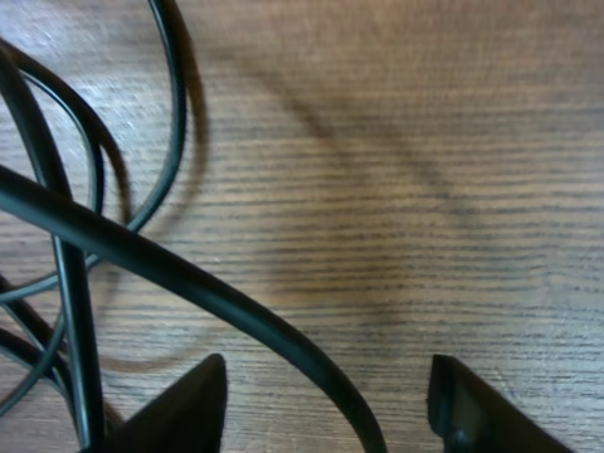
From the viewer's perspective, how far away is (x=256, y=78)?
9.8 cm

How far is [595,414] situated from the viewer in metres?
0.107

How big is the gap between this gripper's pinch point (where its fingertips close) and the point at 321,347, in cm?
2.0

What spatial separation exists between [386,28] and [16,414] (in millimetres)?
161

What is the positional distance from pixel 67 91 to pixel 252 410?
10.1cm

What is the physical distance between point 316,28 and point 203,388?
0.260ft

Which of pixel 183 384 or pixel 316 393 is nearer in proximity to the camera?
pixel 183 384

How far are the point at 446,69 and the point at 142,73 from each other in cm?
7.2

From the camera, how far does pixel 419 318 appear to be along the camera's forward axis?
107 millimetres

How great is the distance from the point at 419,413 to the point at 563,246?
6.1 cm

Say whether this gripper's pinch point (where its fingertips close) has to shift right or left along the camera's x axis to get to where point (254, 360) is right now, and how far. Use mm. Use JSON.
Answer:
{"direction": "left", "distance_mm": 21}

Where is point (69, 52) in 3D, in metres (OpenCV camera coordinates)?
(-0.056, -0.042, 0.103)

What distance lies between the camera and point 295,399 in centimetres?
12.1

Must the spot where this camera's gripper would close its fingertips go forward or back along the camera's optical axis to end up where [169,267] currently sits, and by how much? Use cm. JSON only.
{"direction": "back", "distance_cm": 4.3}

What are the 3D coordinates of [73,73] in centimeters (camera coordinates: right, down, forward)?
(-5.6, -3.8, 10.4)

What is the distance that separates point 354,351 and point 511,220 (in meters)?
0.054

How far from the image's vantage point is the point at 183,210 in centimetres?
11.0

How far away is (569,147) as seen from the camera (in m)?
0.090

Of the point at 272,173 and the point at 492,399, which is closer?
the point at 492,399

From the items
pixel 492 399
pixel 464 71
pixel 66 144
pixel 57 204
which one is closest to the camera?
pixel 57 204

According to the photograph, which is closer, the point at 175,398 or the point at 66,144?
the point at 175,398

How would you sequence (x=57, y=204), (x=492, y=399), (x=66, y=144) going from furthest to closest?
(x=66, y=144) > (x=492, y=399) > (x=57, y=204)

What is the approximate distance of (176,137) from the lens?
103 mm

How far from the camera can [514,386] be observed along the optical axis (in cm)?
10.9

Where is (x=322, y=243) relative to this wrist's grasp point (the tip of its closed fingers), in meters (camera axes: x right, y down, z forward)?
(-0.002, -0.030, 0.012)

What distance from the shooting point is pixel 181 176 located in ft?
0.352

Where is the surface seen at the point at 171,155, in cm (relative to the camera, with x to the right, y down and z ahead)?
(-3.2, -1.8, 10.4)
